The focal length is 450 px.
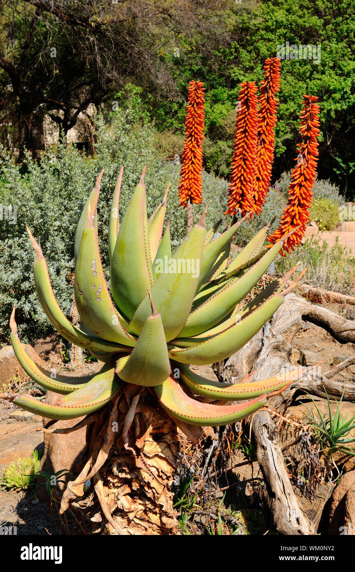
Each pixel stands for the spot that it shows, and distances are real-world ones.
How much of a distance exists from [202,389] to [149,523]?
66 cm

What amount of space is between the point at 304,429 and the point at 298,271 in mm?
4811

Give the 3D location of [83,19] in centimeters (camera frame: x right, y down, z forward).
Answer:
(-282, -798, 1335)

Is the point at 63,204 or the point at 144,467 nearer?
the point at 144,467

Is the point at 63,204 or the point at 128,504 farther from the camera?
the point at 63,204

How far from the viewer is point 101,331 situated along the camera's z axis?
1720 mm

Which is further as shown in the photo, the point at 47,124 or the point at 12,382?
the point at 47,124

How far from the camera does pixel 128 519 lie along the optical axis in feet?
6.19

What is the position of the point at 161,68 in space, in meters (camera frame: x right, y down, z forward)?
(-0.55, -7.60, 15.61)

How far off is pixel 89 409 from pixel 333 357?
402cm

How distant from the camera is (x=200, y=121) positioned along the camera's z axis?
2855 millimetres

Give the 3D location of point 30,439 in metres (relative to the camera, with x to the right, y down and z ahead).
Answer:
(-1.19, 1.24, 3.61)

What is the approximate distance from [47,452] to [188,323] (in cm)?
180

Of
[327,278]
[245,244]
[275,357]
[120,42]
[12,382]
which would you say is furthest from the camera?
[120,42]

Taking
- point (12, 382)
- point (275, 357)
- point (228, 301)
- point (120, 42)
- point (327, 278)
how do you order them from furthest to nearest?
1. point (120, 42)
2. point (327, 278)
3. point (12, 382)
4. point (275, 357)
5. point (228, 301)

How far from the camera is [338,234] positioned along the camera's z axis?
12.0m

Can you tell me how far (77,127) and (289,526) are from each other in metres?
19.5

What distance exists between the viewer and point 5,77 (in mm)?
16844

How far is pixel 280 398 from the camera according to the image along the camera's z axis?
11.4 feet

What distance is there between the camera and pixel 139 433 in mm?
1839

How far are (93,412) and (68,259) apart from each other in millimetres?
3663

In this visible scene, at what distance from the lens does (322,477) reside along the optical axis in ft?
10.1

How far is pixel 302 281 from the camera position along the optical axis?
698 cm
